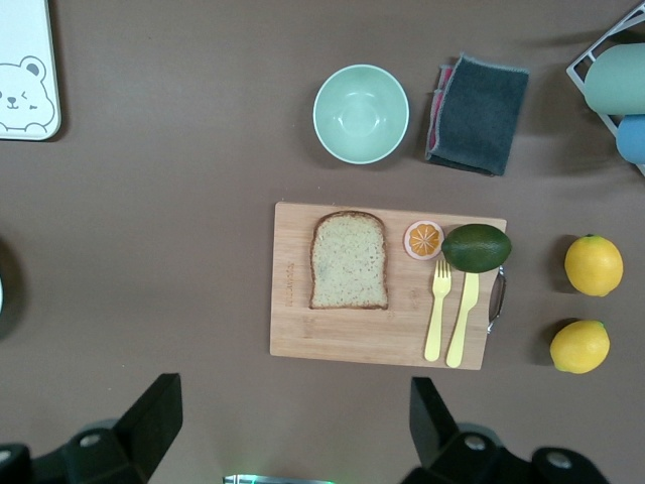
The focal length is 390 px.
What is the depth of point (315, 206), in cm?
55.4
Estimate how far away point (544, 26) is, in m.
0.506
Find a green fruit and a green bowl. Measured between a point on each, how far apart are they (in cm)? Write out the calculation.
Green fruit: pixel (476, 247), depth ≈ 49.8 cm
Green bowl: pixel (361, 110), depth ≈ 52.1 cm
Offset across the image ≈ 23.4 cm
Depth offset = 52.1 − 49.8 = 2.3 cm
Straight-line distance = √(offset across the image² + depth offset²) = √(23.4² + 2.3²) = 23.5 cm
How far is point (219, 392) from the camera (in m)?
0.633
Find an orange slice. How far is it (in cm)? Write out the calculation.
Pixel: (424, 236)
Edges: (424, 221), (424, 259)
Size in the image = 259 − 221 = 38 px
Actual size ≈ 5.5 cm
Distance from the camera = focal length × actual size ÷ size in the image = 390 × 5.5 ÷ 38 = 56.4 cm
